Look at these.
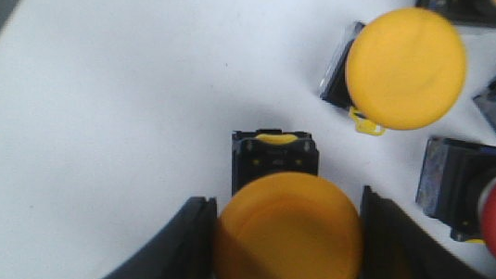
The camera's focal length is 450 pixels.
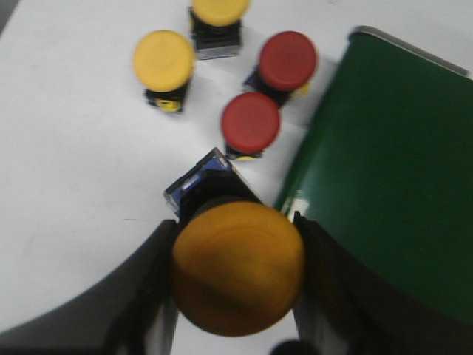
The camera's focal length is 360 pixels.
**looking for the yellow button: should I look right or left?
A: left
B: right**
A

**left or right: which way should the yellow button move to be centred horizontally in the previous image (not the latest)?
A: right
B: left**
B

